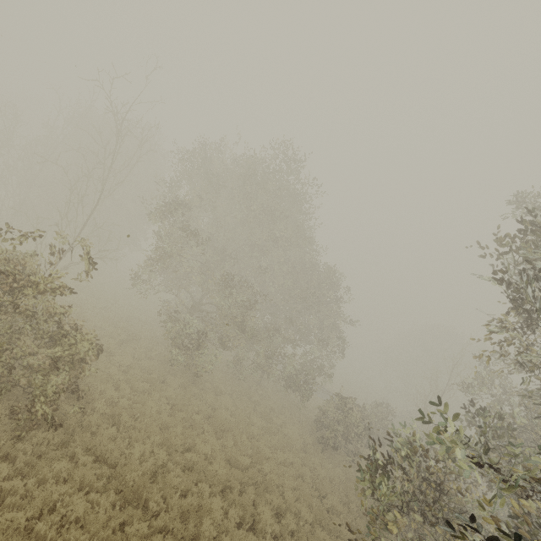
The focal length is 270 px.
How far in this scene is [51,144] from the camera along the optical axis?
23.8 m

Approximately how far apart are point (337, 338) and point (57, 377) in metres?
17.2

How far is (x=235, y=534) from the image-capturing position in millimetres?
8180

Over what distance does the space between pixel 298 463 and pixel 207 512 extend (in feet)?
23.5

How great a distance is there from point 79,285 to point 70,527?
727 inches

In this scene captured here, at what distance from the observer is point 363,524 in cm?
1175

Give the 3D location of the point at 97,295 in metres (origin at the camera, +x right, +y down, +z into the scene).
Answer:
(-13.78, 1.99, 21.56)

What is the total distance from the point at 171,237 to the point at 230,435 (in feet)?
35.8

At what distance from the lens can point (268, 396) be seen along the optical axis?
20000 mm

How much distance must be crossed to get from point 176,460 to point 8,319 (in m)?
7.06

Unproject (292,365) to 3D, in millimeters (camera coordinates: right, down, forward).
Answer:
(1515, 6685, 19016)

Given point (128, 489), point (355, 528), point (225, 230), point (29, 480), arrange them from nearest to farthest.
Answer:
1. point (29, 480)
2. point (128, 489)
3. point (355, 528)
4. point (225, 230)

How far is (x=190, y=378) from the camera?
16359mm

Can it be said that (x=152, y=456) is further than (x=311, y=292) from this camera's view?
No

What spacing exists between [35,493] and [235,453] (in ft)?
22.8

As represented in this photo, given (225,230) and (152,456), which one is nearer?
(152,456)

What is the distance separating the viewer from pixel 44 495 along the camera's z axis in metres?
6.22

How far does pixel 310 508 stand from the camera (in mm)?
11117

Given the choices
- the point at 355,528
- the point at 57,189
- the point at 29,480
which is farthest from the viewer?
the point at 57,189

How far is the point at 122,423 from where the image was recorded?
9.89 meters

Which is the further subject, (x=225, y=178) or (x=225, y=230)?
(x=225, y=230)

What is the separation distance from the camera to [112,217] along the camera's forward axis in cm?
3041
